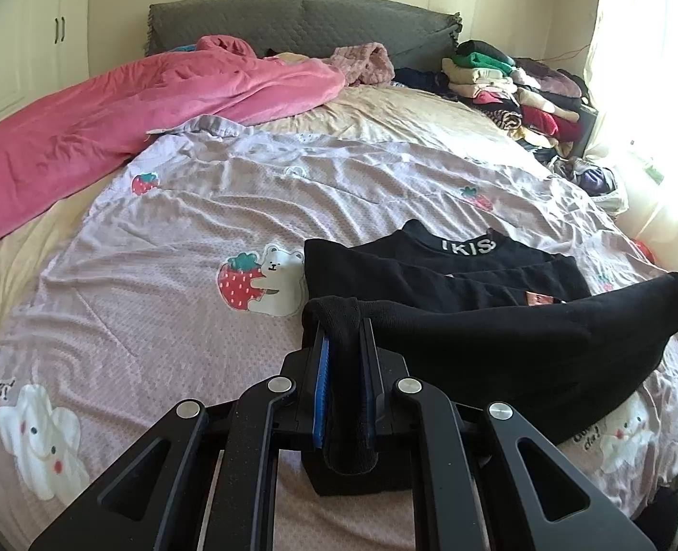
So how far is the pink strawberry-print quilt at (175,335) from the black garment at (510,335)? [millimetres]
About 250 mm

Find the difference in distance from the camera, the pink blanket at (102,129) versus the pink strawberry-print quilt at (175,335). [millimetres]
About 212 mm

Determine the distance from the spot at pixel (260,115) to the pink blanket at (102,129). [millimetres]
About 416 mm

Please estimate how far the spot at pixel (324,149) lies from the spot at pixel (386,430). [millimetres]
About 535 mm

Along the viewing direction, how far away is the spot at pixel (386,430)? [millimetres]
About 65 mm

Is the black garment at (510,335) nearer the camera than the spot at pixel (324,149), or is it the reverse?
The black garment at (510,335)

